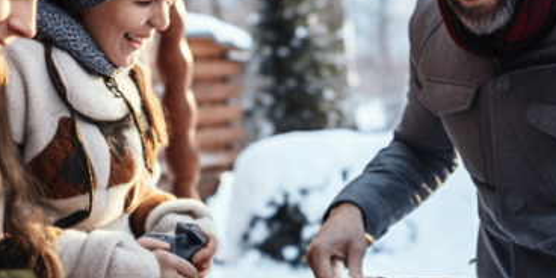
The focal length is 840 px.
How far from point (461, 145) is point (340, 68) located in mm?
10418

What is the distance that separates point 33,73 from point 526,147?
1244 millimetres

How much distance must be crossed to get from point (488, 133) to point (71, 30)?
113 cm

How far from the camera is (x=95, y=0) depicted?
6.57ft

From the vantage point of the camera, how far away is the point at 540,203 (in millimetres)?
2230

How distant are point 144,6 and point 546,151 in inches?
43.2

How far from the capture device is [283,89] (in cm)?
1228

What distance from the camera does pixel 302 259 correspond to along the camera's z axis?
8128mm

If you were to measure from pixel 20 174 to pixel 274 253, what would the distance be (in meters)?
6.86

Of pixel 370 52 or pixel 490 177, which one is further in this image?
pixel 370 52

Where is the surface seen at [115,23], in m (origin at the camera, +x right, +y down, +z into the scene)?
(-0.37, -0.27, 2.01)

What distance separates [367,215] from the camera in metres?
2.30

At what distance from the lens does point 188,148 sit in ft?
17.5

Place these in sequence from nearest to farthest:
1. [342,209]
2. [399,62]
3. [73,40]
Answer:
[73,40], [342,209], [399,62]

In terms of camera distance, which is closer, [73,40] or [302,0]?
[73,40]

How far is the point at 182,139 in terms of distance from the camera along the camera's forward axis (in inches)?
211

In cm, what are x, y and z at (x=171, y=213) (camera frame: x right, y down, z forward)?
(-25, 18, 207)

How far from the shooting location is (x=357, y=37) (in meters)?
26.6

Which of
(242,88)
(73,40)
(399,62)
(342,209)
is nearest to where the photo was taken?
(73,40)

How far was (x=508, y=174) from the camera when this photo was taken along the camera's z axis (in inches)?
89.1

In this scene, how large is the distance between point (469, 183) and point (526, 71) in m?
5.63

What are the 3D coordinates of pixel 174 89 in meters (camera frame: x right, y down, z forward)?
(-0.61, -0.30, 5.21)
